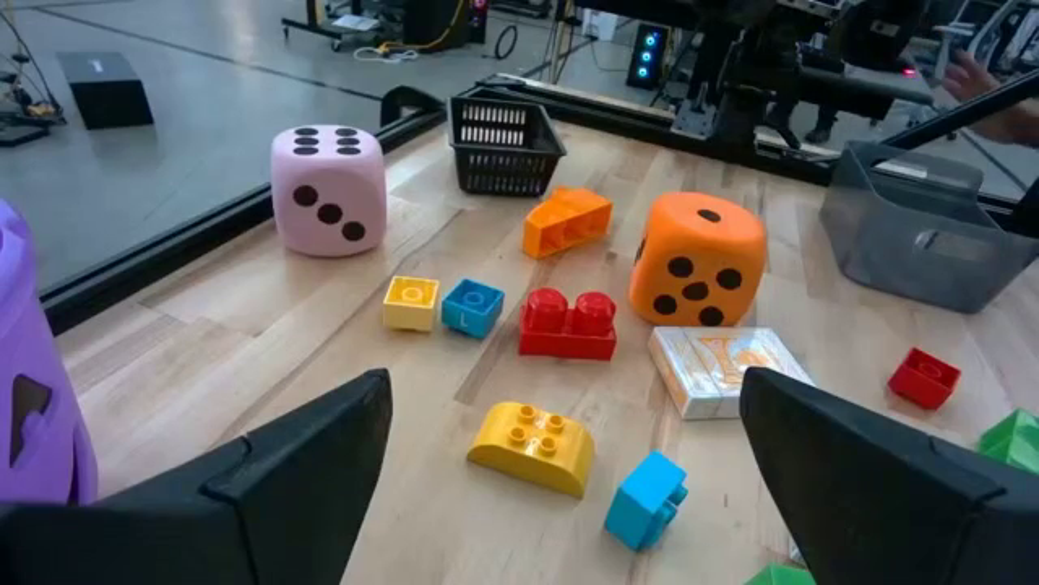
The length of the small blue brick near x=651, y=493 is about 0.044 m.
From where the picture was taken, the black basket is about 0.504 m away.
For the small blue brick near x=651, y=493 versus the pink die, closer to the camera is the small blue brick.
